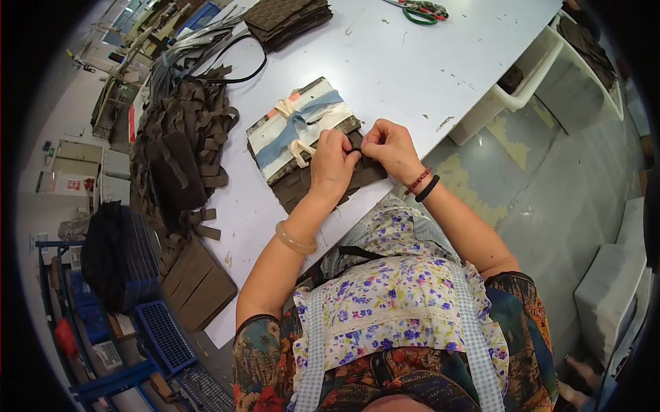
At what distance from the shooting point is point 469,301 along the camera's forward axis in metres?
0.20

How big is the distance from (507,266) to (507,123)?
1.18 meters

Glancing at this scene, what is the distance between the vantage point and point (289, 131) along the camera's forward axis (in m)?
0.35

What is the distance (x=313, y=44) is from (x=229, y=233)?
0.49 m

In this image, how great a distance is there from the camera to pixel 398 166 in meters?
0.27

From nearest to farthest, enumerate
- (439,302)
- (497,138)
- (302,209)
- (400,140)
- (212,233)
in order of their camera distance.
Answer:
(439,302)
(400,140)
(302,209)
(212,233)
(497,138)

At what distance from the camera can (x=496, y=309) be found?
16.7 cm

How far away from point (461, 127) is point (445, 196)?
2.343 ft

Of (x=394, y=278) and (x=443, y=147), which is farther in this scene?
(x=443, y=147)

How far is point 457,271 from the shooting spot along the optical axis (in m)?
0.25

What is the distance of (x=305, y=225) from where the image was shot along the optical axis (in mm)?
302

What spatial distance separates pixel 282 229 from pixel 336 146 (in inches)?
5.70

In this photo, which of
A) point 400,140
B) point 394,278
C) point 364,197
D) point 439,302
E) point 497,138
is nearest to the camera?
point 439,302

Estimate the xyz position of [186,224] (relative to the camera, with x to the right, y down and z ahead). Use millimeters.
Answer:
(-391, 12, 437)

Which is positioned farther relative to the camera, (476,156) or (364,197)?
(476,156)

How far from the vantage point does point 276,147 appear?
359 millimetres

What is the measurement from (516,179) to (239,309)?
1356 mm

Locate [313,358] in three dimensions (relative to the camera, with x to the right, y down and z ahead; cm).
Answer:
(-3.0, 15.9, 20.3)

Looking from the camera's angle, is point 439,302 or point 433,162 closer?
point 439,302

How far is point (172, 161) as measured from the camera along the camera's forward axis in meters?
0.34

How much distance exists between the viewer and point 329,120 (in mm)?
340

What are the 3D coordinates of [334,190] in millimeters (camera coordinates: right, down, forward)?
(-7, -41, 301)

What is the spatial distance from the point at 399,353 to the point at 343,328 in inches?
2.67
